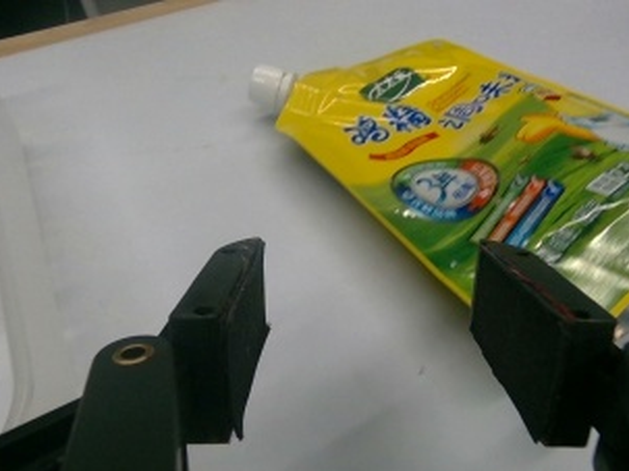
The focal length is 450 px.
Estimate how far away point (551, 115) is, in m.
0.184
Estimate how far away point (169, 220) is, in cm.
19.3
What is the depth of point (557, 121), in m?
0.179
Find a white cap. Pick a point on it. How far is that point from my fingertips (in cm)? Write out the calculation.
Where the fingertips would meet: pixel (364, 279), depth ~ 11.4 cm
White cap: pixel (272, 81), depth ~ 22.6 cm
Ahead = object depth - fingertip depth = 22.6 - 11.4 = 11.2 cm
Right of the fingertips ~ -3.6 cm
Down from the fingertips ~ -9.2 cm
Distance = sqrt(ahead**2 + right**2 + down**2) = sqrt(11.2**2 + (-3.6)**2 + (-9.2)**2) = 14.9 cm
